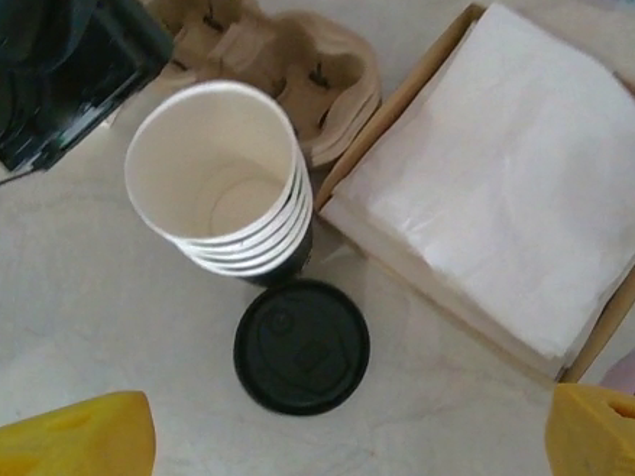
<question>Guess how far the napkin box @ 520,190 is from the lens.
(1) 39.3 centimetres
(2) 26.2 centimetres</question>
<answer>1</answer>
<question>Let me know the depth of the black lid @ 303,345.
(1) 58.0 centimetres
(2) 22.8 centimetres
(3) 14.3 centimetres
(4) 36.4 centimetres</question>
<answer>4</answer>
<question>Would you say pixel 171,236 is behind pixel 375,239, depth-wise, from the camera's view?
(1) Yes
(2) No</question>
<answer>2</answer>
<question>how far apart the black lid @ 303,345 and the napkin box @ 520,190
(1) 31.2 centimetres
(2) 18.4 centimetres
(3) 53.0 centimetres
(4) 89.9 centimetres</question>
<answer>2</answer>
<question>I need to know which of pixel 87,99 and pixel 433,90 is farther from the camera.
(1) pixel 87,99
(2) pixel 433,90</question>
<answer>2</answer>
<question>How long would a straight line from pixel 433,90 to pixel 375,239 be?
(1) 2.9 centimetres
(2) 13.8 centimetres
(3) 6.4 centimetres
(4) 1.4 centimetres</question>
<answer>2</answer>
